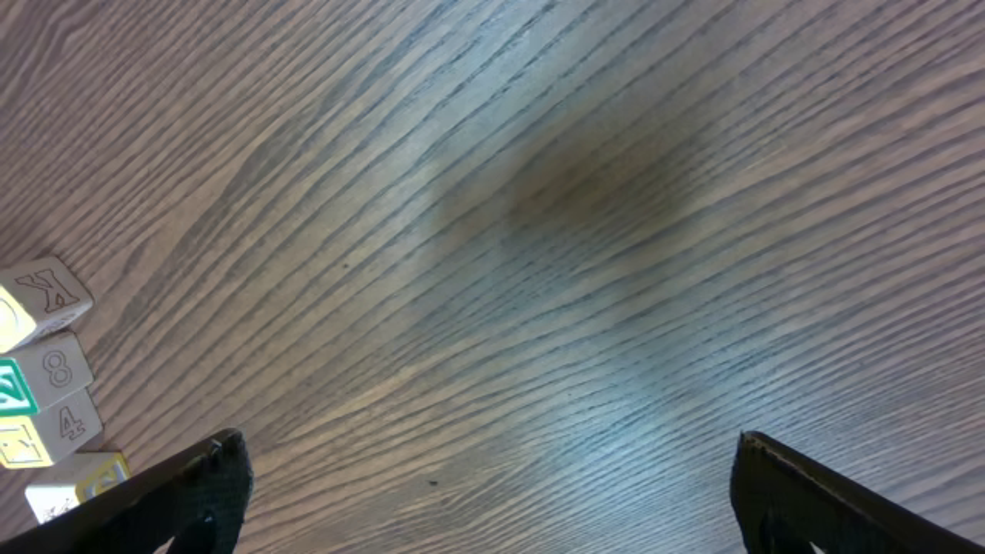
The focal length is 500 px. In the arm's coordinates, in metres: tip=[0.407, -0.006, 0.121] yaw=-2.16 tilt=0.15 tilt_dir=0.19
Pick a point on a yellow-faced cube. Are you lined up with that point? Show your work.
Yellow-faced cube: at (46, 436)
Where the gripper would land: (520, 261)
Error right in the image ≈ -0.233 m
Error up in the image ≈ -0.093 m
Image right, in the arm's axes = (cos(yaw), sin(yaw)) = (cos(-2.16), sin(-2.16)) = (-0.556, -0.831)
Image up, in the arm's axes = (-sin(yaw), cos(yaw)) = (0.831, -0.556)
Move = error right * image right + error up * image up = -0.233 * (-0.556, -0.831) + (-0.093) * (0.831, -0.556) = (0.052, 0.245) m
Goal = tip + move = (0.407, -0.006) + (0.052, 0.245) = (0.459, 0.239) m
Length of the move = sqrt(0.052^2 + 0.245^2) = 0.250 m
Lined up (within 0.02 m)? 0.250 >= 0.02, so no
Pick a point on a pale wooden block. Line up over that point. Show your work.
Pale wooden block: at (46, 371)
Where the gripper would land: (520, 261)
Error right in the image ≈ -0.232 m
Error up in the image ≈ -0.061 m
Image right, in the arm's axes = (cos(yaw), sin(yaw)) = (cos(-2.16), sin(-2.16)) = (-0.556, -0.831)
Image up, in the arm's axes = (-sin(yaw), cos(yaw)) = (0.831, -0.556)
Move = error right * image right + error up * image up = -0.232 * (-0.556, -0.831) + (-0.061) * (0.831, -0.556) = (0.078, 0.227) m
Goal = tip + move = (0.407, -0.006) + (0.078, 0.227) = (0.485, 0.221) m
Length of the move = sqrt(0.078^2 + 0.227^2) = 0.240 m
Lined up before moving (within 0.02 m)? 0.240 >= 0.02, so no
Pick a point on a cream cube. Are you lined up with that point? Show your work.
Cream cube: at (46, 299)
Where the gripper would land: (520, 261)
Error right in the image ≈ -0.221 m
Error up in the image ≈ -0.022 m
Image right, in the arm's axes = (cos(yaw), sin(yaw)) = (cos(-2.16), sin(-2.16)) = (-0.556, -0.831)
Image up, in the arm's axes = (-sin(yaw), cos(yaw)) = (0.831, -0.556)
Move = error right * image right + error up * image up = -0.221 * (-0.556, -0.831) + (-0.022) * (0.831, -0.556) = (0.105, 0.196) m
Goal = tip + move = (0.407, -0.006) + (0.105, 0.196) = (0.512, 0.190) m
Length of the move = sqrt(0.105^2 + 0.196^2) = 0.222 m
Lined up (within 0.02 m)? 0.222 >= 0.02, so no
